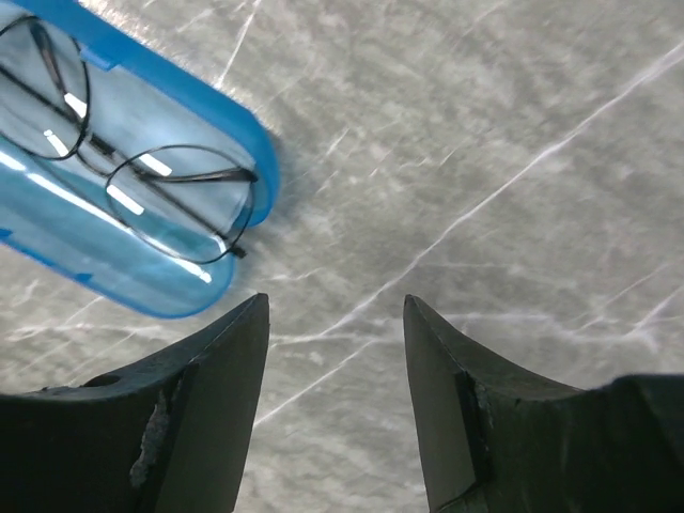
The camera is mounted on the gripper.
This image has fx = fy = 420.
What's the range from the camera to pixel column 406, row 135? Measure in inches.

It's 8.6 in away.

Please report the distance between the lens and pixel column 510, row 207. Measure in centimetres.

Around 22.8 cm.

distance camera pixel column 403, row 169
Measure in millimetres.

221 mm, roughly.

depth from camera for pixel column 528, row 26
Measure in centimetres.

Looks like 21.2 cm.

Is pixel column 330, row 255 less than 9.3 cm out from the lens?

No.

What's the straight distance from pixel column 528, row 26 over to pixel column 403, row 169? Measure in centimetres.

Roughly 9.6 cm.

